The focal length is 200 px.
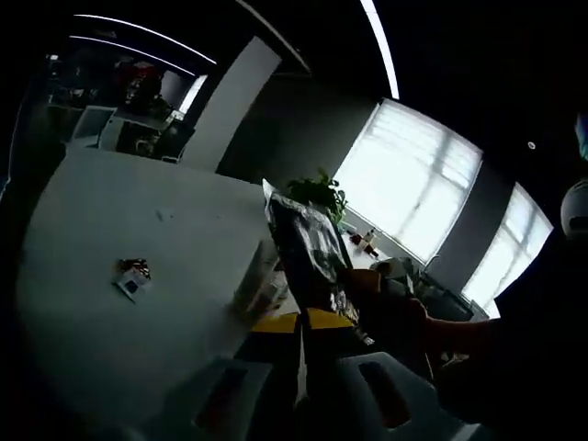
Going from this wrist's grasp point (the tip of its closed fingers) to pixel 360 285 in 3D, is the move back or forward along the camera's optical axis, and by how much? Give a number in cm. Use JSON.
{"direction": "forward", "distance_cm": 8.6}

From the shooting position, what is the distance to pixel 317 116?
2.837 metres

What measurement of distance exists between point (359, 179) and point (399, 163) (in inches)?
24.08

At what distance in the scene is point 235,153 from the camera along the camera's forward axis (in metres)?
3.657

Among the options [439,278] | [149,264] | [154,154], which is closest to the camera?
[149,264]

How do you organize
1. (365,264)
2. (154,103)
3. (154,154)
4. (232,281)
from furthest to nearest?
(154,103) → (154,154) → (365,264) → (232,281)

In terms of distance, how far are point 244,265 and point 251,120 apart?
3.777m

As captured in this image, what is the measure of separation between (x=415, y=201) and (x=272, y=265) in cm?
242.2

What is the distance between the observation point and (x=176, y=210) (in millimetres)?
564

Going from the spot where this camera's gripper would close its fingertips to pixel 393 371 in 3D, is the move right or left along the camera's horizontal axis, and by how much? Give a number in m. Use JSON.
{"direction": "right", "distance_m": 0.037}

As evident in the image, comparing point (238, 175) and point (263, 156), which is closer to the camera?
point (263, 156)

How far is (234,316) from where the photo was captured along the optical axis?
0.352 meters

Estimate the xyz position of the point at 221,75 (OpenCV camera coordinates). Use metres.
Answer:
(-1.097, -2.100, 2.074)

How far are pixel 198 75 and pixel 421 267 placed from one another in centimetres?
693.1

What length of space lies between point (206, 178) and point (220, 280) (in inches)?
30.52

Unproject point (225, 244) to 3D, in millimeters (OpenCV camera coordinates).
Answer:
(-223, 76, 569)

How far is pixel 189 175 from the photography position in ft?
3.008

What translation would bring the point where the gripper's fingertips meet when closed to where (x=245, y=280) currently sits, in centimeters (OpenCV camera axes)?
(-9.6, 6.4, 22.3)

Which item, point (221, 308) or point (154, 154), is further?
point (154, 154)

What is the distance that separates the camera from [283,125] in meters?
3.150

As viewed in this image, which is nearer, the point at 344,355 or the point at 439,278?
the point at 344,355

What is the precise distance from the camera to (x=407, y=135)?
7.235 ft

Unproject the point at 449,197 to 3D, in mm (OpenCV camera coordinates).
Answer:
(1957, -288, 1912)

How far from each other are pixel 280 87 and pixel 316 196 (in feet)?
10.939

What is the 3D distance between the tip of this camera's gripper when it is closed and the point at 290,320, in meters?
0.024

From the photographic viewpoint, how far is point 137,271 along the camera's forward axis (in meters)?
0.281

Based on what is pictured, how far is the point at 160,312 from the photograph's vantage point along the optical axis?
250 millimetres
